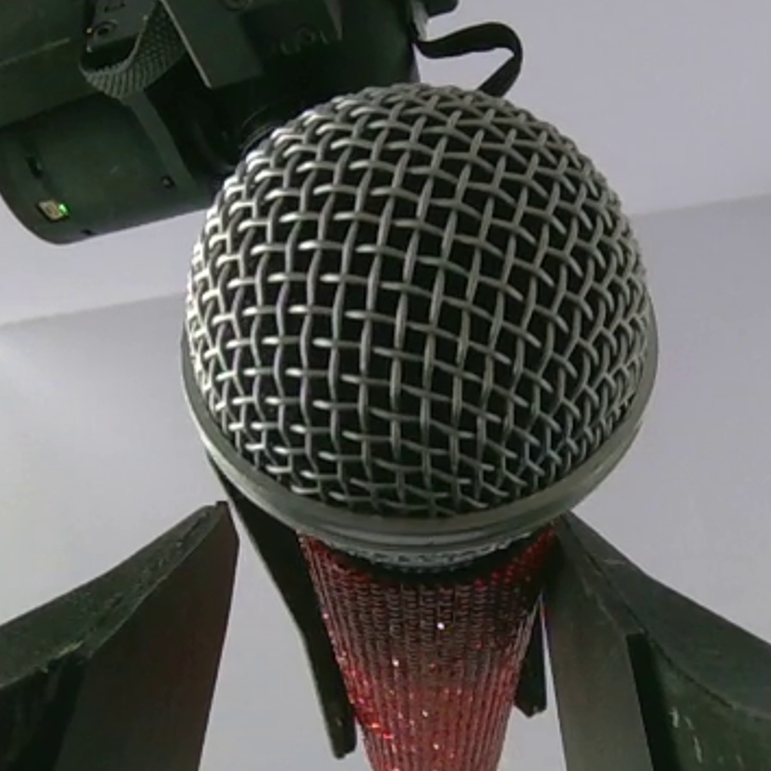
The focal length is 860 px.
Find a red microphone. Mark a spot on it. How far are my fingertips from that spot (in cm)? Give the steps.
Where the fingertips would meet: at (387, 531), depth ≈ 14.9 cm
Red microphone: at (421, 338), depth ≈ 7.9 cm
Ahead = object depth − fingertip depth = 7.9 − 14.9 = -7.0 cm
Right of the fingertips ≈ 0.6 cm
Down from the fingertips ≈ -2.7 cm
Distance = √(ahead² + right² + down²) = √((-7.0)² + 0.6² + (-2.7)²) = 7.5 cm
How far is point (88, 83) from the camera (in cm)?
22.8
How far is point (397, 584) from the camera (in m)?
0.115
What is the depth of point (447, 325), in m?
0.079
